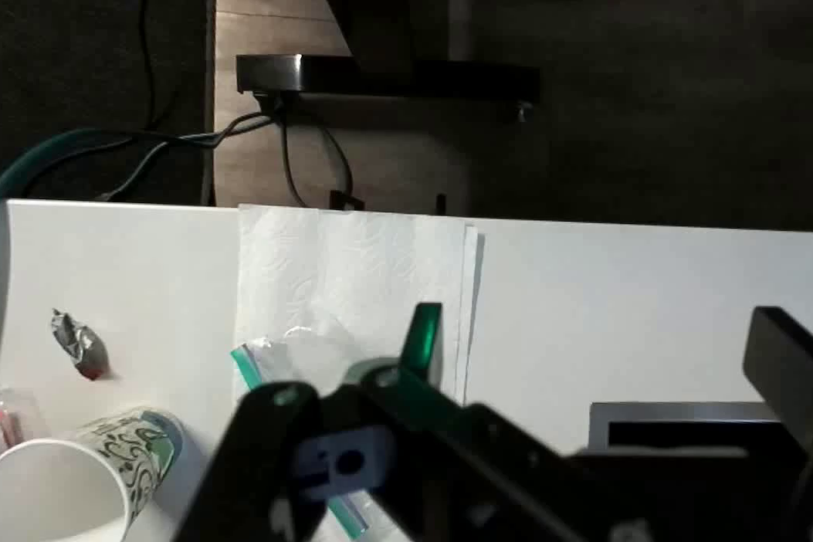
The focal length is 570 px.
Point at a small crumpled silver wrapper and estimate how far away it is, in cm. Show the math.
Pixel: (79, 344)
Endpoints: (57, 310), (104, 376)
Size in pixels = sqrt((104 - 57)**2 + (376 - 310)**2) = 81 px
Actual size ~ 6.2 cm
Depth = focal length * actual size / size in pixels = 570 * 6.2 / 81 = 43.6 cm
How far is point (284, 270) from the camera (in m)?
0.448
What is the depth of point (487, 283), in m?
0.469
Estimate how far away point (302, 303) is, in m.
0.452
